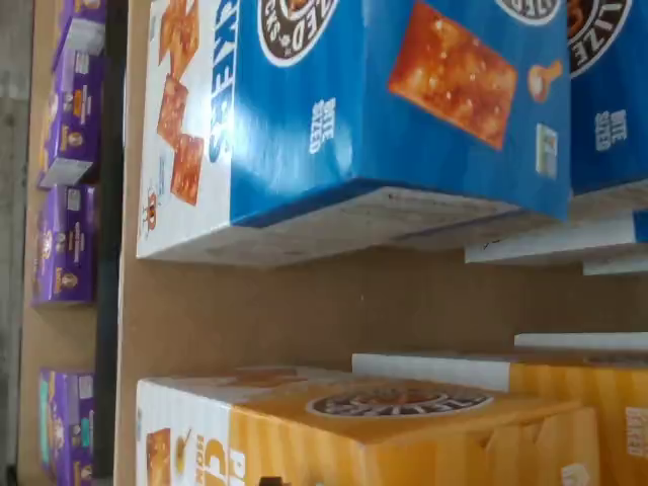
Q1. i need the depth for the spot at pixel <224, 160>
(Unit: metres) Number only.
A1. 0.214

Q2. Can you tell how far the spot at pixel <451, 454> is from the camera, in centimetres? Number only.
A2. 13.4

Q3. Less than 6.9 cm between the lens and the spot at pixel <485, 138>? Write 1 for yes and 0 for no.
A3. 0

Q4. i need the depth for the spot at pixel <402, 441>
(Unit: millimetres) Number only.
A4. 131

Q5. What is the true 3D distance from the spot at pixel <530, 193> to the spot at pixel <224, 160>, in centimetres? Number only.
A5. 10.6

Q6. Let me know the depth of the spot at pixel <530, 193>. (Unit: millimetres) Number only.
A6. 159

